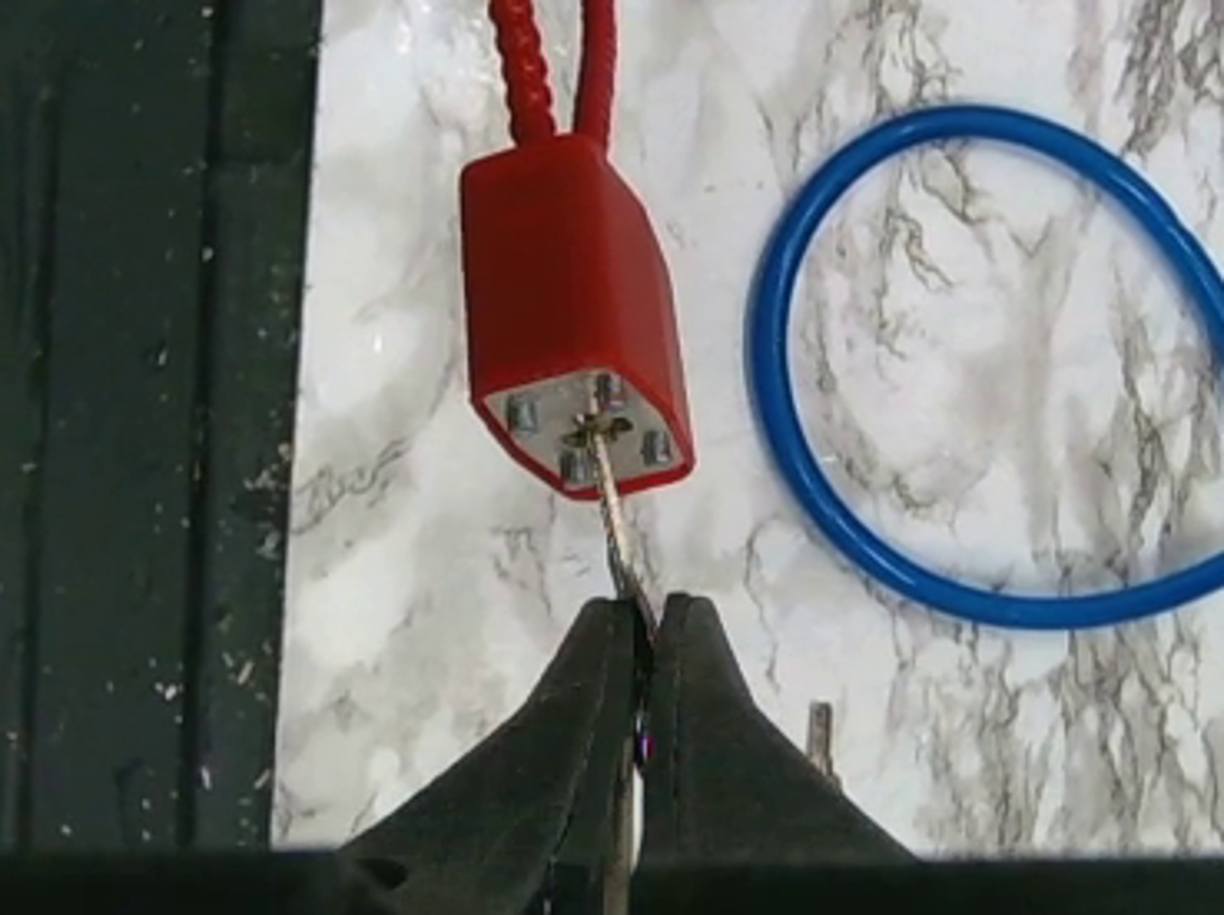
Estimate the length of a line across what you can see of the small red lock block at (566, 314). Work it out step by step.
True span ~ 4.1 cm
Opposite edges: (542, 139), (593, 497)
Span in the image = sqrt((593 - 542)**2 + (497 - 139)**2) = 362 px
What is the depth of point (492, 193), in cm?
14.1
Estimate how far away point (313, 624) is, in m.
0.387
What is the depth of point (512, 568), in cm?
40.8
